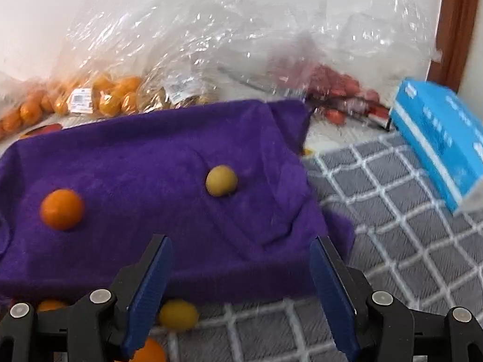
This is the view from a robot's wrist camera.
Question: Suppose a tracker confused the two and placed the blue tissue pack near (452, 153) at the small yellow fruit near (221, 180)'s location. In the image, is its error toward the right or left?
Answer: left

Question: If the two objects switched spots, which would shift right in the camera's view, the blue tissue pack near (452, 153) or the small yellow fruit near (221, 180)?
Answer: the small yellow fruit

